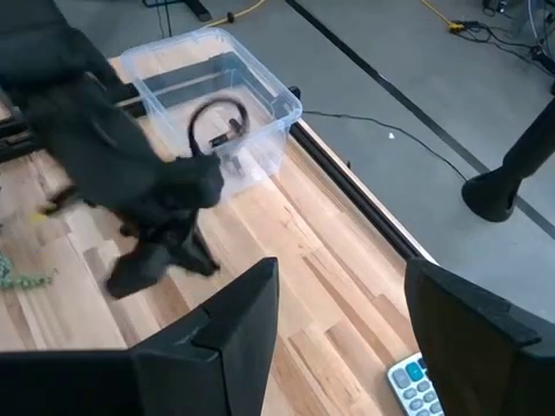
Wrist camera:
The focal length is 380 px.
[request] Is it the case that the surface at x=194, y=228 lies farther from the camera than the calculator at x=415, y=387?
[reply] No
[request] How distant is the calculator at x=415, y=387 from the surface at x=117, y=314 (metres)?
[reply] 0.406 metres
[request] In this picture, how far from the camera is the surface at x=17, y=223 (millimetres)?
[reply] 588 millimetres
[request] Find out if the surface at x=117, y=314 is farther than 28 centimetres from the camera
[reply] Yes
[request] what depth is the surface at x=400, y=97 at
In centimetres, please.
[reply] 223.0 centimetres
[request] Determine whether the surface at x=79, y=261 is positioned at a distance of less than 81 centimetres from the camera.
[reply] Yes
